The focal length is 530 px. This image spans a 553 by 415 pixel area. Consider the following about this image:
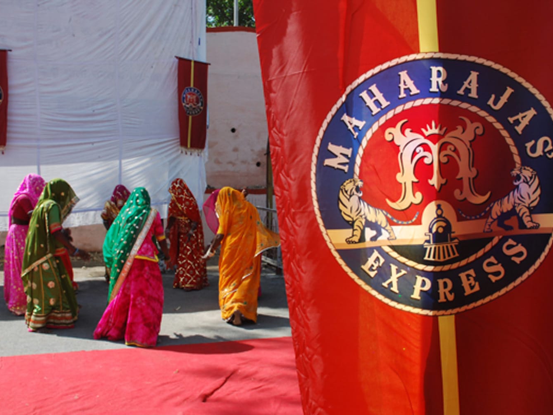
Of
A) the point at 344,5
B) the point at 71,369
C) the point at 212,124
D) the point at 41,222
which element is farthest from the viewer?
the point at 212,124

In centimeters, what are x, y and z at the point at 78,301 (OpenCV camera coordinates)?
(-266, 127, 713)

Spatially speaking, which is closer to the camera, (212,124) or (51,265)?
(51,265)

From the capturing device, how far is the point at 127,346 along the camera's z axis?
516 centimetres

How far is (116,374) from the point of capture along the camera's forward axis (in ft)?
14.3

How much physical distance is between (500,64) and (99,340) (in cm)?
500

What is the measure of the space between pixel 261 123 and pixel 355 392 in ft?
37.5

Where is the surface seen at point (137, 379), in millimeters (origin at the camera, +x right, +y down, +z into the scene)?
(-1118, 1383, 4266)

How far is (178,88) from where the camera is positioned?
8810 millimetres

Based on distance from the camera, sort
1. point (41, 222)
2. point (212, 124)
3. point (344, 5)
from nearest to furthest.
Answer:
point (344, 5), point (41, 222), point (212, 124)

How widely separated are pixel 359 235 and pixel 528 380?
582 mm

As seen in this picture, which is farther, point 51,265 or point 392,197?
point 51,265

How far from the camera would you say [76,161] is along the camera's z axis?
845cm

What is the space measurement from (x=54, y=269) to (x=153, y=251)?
128 cm

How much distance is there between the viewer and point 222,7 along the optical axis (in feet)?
78.1

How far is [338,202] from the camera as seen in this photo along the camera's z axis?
133cm

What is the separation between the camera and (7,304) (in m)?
6.66

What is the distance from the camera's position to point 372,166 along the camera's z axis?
4.35 feet

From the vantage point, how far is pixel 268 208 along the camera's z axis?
32.8 ft

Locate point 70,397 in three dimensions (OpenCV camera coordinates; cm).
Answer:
(-151, 139, 387)

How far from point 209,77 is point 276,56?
11.1 metres

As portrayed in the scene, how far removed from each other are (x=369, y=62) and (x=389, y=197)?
0.33 metres

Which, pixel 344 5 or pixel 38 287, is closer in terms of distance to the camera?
pixel 344 5
